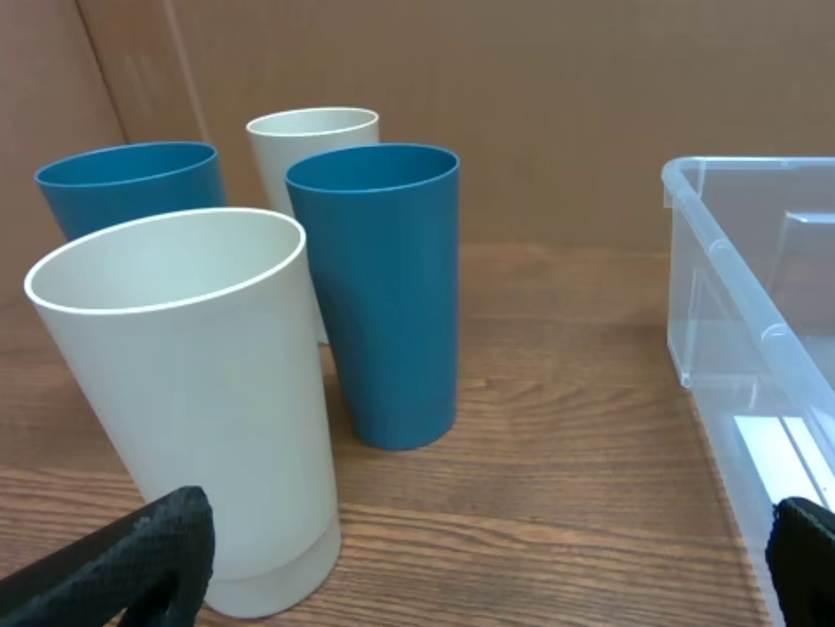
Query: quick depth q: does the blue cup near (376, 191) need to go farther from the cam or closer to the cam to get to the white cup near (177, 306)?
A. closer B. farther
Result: A
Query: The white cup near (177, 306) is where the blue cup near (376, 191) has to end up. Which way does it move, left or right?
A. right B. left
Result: B
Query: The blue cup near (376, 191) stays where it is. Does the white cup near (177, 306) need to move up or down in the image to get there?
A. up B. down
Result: A
